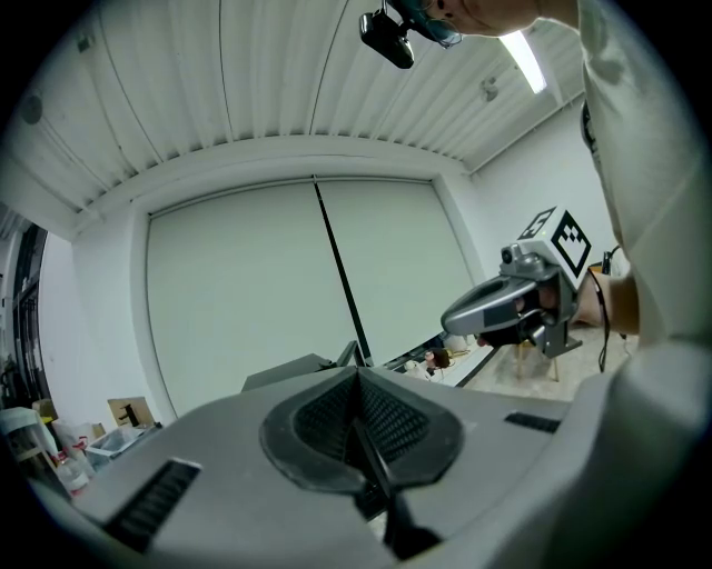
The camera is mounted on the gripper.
Camera-wise, pixel x=461, y=240 or pixel x=272, y=359, which is closer?
A. pixel x=272, y=359
B. pixel x=461, y=240
A. pixel x=272, y=359
Give the 3D distance separating pixel x=310, y=243 and pixel x=313, y=205.
A. 0.7m
B. 0.4m
B. 0.4m
At what distance from the camera does pixel x=401, y=312 appear?
A. 2.7m
B. 1.0m
C. 1.7m
D. 4.3m
C. 1.7m
What is the depth value of pixel x=325, y=257?
A. 5.7m
B. 2.9m
C. 1.5m
D. 0.8m
C. 1.5m
Checking: how far is pixel x=310, y=243 from my camera right now?
A. 2.7m
B. 0.8m
C. 5.0m
D. 1.5m
D. 1.5m
